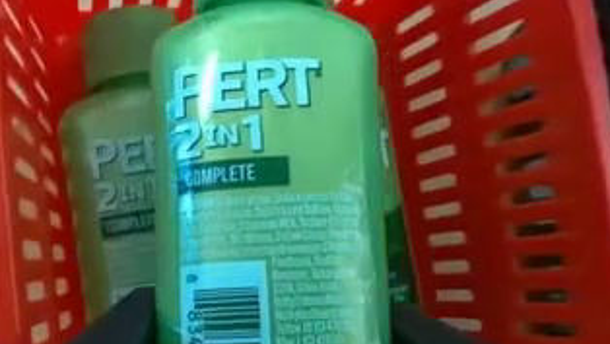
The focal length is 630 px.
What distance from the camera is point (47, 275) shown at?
0.345 ft

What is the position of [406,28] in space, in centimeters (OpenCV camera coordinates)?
(2.5, -3.6, 16.8)

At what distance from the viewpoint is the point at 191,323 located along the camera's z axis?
0.275 feet

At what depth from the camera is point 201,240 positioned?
8.5 centimetres

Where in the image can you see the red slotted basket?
[18, 84]

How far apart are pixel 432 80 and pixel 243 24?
0.264ft

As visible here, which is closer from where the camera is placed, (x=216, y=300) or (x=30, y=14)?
(x=216, y=300)

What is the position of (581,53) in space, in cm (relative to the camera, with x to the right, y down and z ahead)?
(5.1, -2.2, 12.9)

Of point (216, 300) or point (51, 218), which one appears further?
point (51, 218)

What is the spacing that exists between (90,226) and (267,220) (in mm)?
50

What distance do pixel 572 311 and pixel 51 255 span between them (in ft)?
0.333

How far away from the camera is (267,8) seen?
91 mm

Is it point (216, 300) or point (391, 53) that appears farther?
point (391, 53)

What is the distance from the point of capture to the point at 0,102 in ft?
0.295

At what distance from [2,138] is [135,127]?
0.034 metres

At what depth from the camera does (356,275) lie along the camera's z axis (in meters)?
0.087

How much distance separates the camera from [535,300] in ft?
0.462

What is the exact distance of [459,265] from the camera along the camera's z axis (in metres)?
0.155
